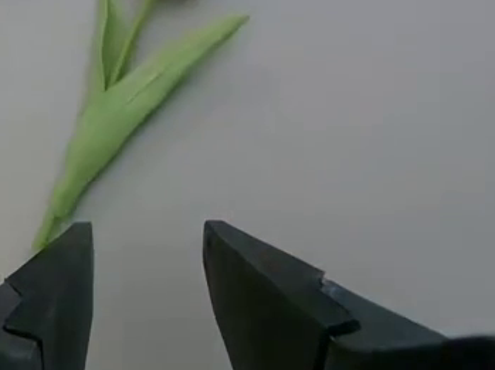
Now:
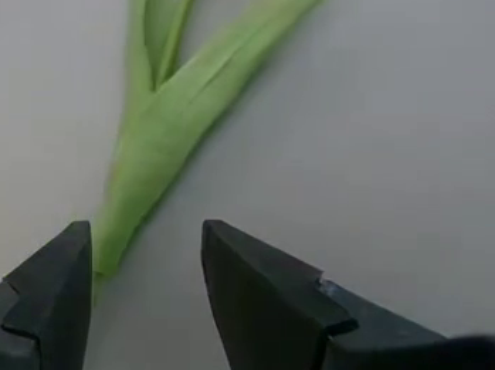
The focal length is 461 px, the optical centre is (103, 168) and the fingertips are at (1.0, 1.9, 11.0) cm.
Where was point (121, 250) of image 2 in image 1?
[71, 203]
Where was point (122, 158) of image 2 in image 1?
[79, 135]
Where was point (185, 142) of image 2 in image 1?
[124, 127]
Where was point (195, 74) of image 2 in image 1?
[135, 81]
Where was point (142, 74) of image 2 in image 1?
[98, 77]
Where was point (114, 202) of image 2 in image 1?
[70, 166]
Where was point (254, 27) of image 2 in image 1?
[180, 53]
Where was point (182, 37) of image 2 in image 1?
[130, 54]
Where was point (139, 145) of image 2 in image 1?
[92, 126]
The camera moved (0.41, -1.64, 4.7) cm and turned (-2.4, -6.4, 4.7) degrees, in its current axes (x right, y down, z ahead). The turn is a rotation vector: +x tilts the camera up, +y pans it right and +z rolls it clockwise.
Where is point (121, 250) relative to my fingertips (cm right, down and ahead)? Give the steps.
Same point in image 1: (71, 203)
Lens distortion: small
Without the rotation = (71, 203) rotated by (2.4, 6.4, -4.7) degrees = (125, 184)
Disparity in y = 184 - 250 = -66 px
Pixels from centre = 184 - 168 = 16 px
Depth = (focal length * move down - pixels from centre * move ahead) / disparity = (461 * (-1.64) - 16 * 4.7) / (-66) = (-756.04 - 75.2) / (-66) = -831.24 / (-66) = 12.6 cm
Right of the camera = (x - centre x) * depth / focal length = (121 - 103) * 12.6 / 461 = 0.5 cm
Down from the camera = (y - centre y) * depth / focal length = (250 - 168) * 12.6 / 461 = 2.2 cm
From the fingertips = (right, down, depth) - fingertips = (0.5, 2.2, 12.6) - (1.0, 1.9, 11.0) = (-0.5, 0.3, 1.6) cm
Would the fingertips close on that exact spot? maybe
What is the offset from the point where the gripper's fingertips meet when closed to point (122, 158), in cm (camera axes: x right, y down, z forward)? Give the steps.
Same point in image 1: (79, 135)
Lens distortion: small
Without the rotation = (79, 135) rotated by (2.4, 6.4, -4.7) degrees = (127, 115)
Disparity in y = 115 - 158 = -43 px
Pixels from centre = 115 - 168 = -53 px
Depth = (focal length * move down - pixels from centre * move ahead) / disparity = (461 * (-1.64) - (-53) * 4.7) / (-43) = (-756.04 - (-249.1)) / (-43) = -506.94 / (-43) = 11.8 cm
Right of the camera = (x - centre x) * depth / focal length = (122 - 103) * 11.8 / 461 = 0.5 cm
Down from the camera = (y - centre y) * depth / focal length = (158 - 168) * 11.8 / 461 = -0.3 cm
From the fingertips = (right, down, depth) - fingertips = (0.5, -0.3, 11.8) - (1.0, 1.9, 11.0) = (-0.5, -2.2, 0.8) cm
Would the fingertips close on that exact spot? no
